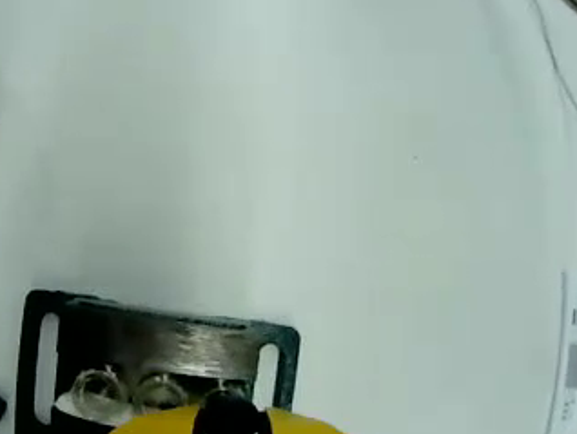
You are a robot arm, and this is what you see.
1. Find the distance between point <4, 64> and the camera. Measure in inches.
The camera is 6.7in from point <4, 64>.
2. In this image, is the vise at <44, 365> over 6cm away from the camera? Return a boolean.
True
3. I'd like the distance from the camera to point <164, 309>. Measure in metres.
It's 0.174m away.
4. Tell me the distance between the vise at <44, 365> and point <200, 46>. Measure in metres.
Around 0.198m, point to point.
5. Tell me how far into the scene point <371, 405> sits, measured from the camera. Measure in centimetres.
19.7cm.
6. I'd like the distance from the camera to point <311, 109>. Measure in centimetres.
Its depth is about 22.5cm.
